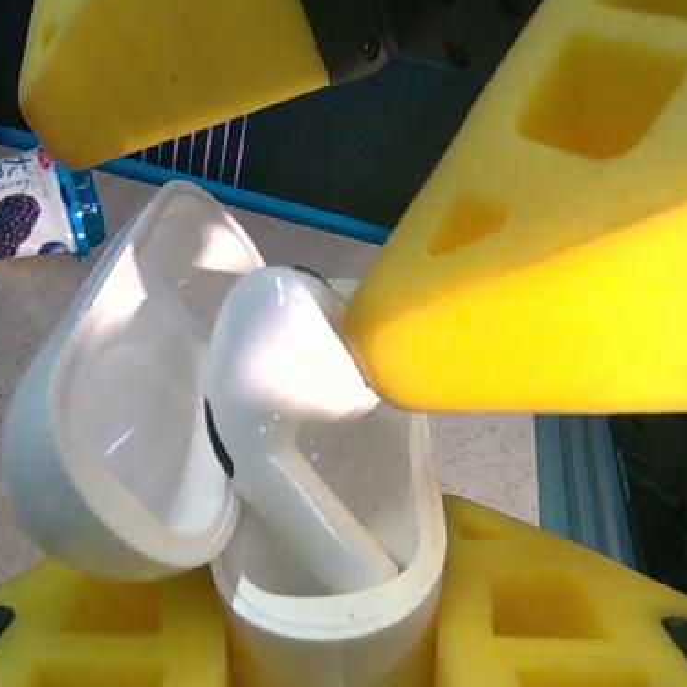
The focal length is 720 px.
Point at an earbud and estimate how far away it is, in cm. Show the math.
Pixel: (281, 369)
Edges: (277, 269), (310, 571)
Apparent size = √((310 − 277)² + (571 − 269)²) = 304 px
Real size ≈ 2.7 cm
Distance from the camera = focal length × real size ÷ apparent size = 720 × 2.7 ÷ 304 = 6.4 cm
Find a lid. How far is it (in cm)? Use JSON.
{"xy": [114, 479], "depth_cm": 5.4}
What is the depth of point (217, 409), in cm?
6.5
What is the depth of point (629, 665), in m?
0.054
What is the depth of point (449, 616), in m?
0.061
